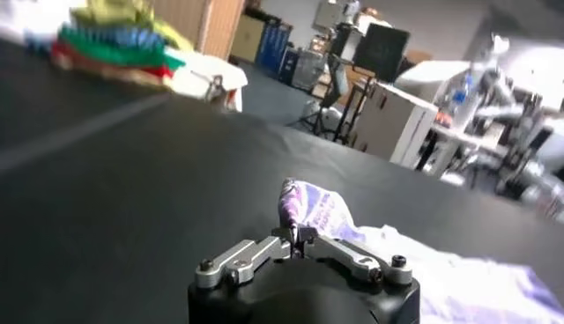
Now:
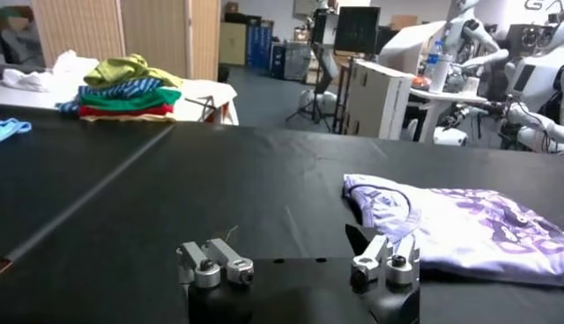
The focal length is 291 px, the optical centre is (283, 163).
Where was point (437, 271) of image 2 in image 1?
out of view
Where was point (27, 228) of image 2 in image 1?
out of view
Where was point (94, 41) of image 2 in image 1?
out of view
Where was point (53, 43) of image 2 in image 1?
out of view
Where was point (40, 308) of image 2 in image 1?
out of view
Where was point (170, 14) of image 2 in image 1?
out of view
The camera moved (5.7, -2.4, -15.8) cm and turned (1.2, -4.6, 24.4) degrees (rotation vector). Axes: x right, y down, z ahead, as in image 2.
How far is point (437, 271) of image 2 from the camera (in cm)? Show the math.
Same point in image 1: out of view, so can't triangulate
Depth ~ 33.8 cm
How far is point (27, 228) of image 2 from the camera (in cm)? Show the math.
Same point in image 1: out of view, so can't triangulate
Depth ~ 35.8 cm
